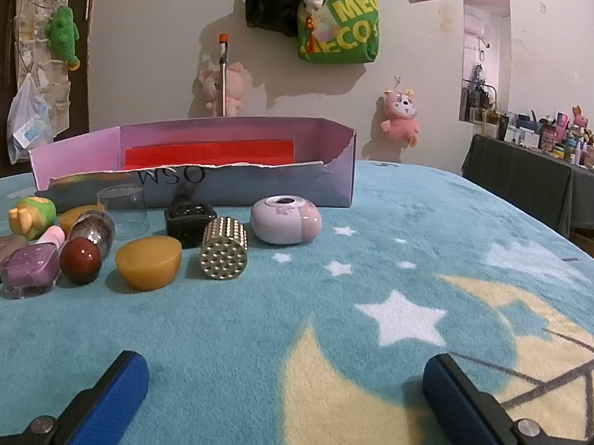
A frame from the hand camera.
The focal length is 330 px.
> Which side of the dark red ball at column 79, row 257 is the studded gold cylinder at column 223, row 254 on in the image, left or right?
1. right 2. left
1
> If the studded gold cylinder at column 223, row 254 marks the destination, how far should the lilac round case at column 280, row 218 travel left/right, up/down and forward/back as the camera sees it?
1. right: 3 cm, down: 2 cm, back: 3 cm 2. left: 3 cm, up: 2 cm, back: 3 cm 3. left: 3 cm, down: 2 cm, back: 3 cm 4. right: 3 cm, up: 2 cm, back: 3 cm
3
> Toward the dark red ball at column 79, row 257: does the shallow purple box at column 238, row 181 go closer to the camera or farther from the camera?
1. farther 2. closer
2
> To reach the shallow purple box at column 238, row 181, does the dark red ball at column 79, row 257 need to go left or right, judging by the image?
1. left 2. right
2
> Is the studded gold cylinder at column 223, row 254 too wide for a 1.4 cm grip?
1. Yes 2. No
1
